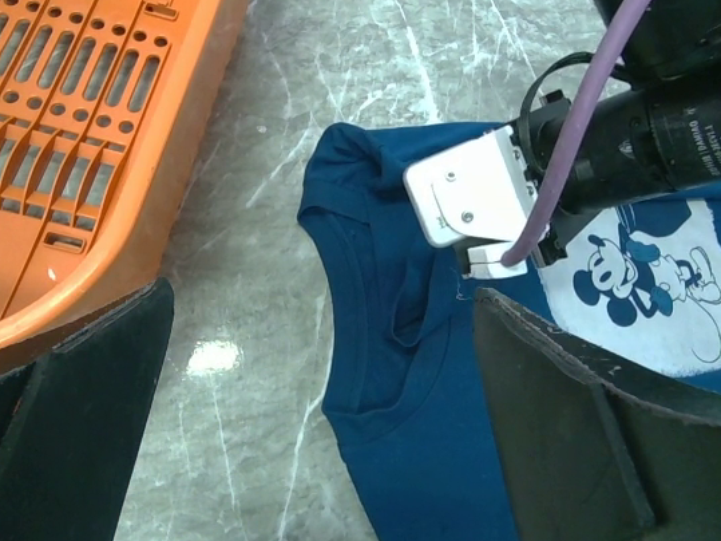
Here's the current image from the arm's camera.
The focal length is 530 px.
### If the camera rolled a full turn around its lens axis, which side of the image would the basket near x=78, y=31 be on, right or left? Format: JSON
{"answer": "left"}

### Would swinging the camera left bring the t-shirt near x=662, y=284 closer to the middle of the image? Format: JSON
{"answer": "no"}

